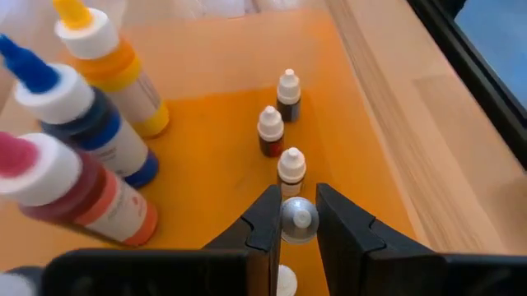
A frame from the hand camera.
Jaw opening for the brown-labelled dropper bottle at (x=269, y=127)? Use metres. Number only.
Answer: 0.018
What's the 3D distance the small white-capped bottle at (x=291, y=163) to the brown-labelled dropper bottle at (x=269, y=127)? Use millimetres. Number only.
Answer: 33
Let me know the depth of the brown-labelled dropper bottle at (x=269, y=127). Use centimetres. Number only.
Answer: 17.9
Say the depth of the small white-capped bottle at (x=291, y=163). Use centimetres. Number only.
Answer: 15.9
